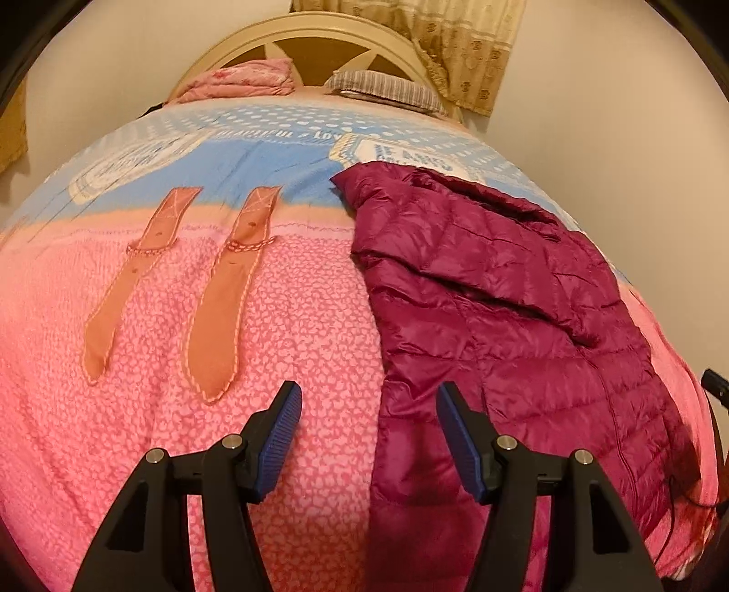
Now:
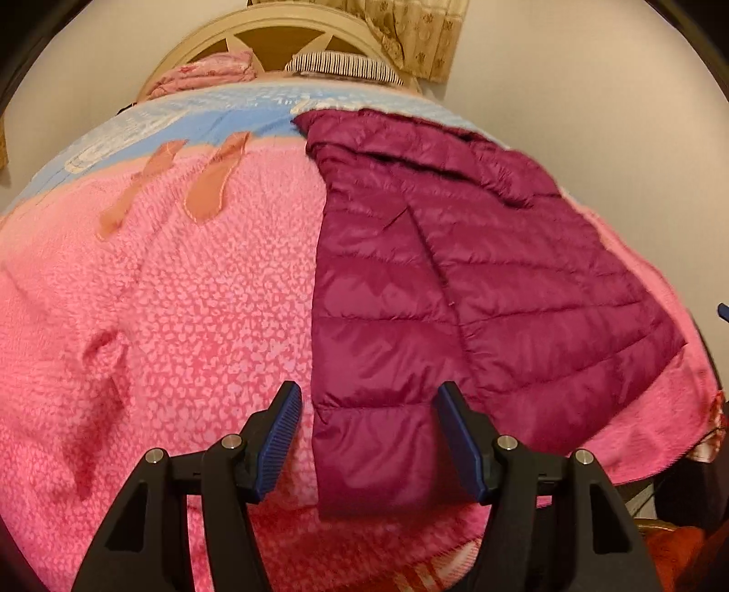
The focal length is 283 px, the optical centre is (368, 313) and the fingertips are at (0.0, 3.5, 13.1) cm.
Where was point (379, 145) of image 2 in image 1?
[448, 261]
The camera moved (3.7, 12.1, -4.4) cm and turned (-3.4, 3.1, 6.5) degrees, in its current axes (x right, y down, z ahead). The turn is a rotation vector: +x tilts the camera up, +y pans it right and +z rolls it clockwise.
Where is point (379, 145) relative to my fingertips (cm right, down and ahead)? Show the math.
Match in image 1: (448, 261)
Lens distortion: too large to triangulate
Depth by eye ~ 26.8 cm
Right of the camera ~ 1.2 cm
Down from the camera ~ -18.3 cm
Offset = (right, down, depth) - fingertips = (1.2, -18.3, 26.8) - (0.0, 3.5, 13.1) = (1.2, -21.8, 13.7) cm
Between the fingers? no
